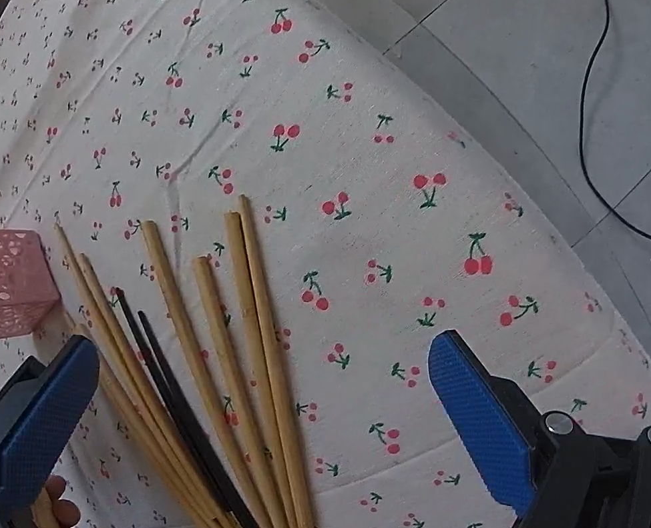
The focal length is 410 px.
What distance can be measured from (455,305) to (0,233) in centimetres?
31.6

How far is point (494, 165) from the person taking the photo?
0.17 metres

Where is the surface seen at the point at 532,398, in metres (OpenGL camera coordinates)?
(0.092, -0.060, -0.158)

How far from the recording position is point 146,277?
0.23m

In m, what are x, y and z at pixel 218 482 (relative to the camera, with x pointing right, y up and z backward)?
(-0.058, -0.132, -0.215)

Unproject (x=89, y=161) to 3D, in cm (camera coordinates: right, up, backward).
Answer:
(-16.6, 7.1, -25.0)

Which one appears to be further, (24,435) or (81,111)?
(81,111)

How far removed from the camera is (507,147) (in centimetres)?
39.3

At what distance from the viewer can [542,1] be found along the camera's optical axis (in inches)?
13.99

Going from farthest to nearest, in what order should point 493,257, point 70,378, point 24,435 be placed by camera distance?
point 493,257 > point 70,378 > point 24,435

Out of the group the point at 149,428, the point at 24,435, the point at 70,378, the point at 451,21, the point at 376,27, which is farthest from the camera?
the point at 376,27

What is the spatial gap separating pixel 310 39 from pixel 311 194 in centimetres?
8.1

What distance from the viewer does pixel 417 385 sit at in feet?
0.58

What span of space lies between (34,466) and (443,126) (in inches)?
7.45

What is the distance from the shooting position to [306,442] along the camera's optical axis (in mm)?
198

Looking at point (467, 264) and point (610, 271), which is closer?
point (467, 264)

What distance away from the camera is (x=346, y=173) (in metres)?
0.18

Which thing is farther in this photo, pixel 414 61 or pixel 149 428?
pixel 414 61

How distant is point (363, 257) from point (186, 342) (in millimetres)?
109

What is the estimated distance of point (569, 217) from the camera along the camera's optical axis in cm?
37.3

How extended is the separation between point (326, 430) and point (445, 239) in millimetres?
107

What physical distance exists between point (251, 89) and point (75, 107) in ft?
0.54

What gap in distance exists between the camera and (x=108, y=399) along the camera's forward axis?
254mm
